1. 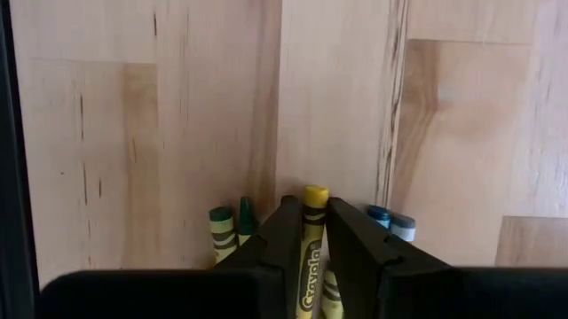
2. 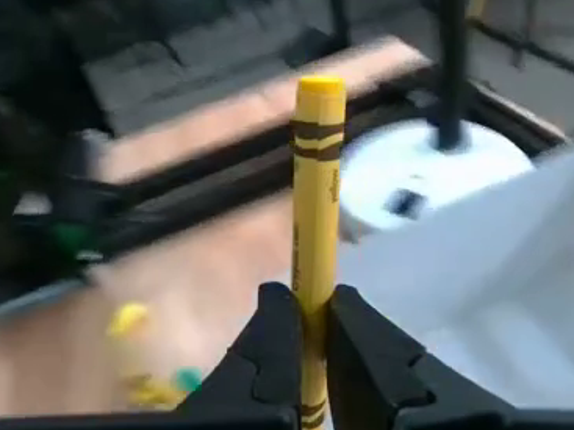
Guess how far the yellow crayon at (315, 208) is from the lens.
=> 0.091 metres
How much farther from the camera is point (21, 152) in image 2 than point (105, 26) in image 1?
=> 0.228 metres
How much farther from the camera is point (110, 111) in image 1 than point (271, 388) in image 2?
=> 0.038 metres
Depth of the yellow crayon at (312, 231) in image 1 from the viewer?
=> 0.099 metres
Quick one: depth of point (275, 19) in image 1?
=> 0.096 metres
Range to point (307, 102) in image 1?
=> 0.101 metres
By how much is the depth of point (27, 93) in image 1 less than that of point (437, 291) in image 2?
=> 0.157 metres
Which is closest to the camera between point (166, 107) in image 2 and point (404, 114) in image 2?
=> point (404, 114) in image 2
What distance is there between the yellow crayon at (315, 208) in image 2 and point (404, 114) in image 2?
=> 0.348 metres
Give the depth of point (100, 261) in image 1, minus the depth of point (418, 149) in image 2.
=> -0.242 metres
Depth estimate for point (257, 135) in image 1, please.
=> 0.102 metres
